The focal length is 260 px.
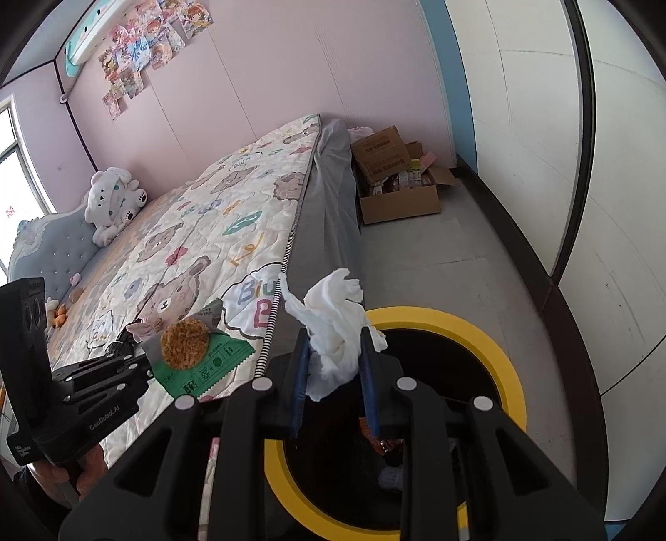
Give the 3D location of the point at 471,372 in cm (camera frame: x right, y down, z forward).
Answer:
(15.9, 12.0, 25.0)

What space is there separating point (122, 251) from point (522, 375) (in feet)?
6.361

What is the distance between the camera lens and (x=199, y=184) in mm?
1260

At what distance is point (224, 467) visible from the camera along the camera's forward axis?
0.137 ft

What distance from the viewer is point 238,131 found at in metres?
1.436

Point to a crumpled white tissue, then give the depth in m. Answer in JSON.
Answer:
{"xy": [335, 321], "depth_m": 0.122}

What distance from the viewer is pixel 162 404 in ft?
0.812

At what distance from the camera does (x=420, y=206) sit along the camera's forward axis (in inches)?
50.91

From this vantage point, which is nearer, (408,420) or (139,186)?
(408,420)

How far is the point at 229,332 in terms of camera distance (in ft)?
1.065

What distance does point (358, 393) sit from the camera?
14.42 inches

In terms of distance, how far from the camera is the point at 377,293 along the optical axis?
3.395ft

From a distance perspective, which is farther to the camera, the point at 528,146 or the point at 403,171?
the point at 403,171

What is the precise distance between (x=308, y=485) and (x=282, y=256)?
13.43 inches

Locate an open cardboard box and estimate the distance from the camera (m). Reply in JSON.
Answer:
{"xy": [400, 187], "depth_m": 1.384}

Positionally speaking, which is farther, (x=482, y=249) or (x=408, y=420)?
(x=482, y=249)

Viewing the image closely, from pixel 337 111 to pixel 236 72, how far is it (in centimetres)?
69.9

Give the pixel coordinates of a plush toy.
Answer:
(113, 199)

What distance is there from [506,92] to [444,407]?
925mm

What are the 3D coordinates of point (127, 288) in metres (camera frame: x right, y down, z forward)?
(-0.623, 0.057, 0.585)
